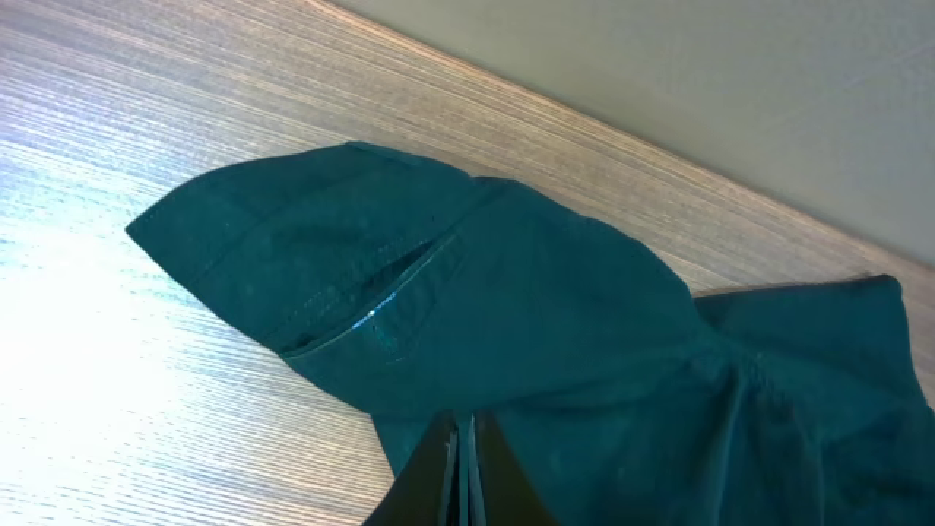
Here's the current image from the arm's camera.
1. Please estimate how far the fabric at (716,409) lies ahead of the gripper tips along its pointing axis. Answer in inches.
About 6.3 inches.
2. left or right to line up w/ the fabric?
Right.
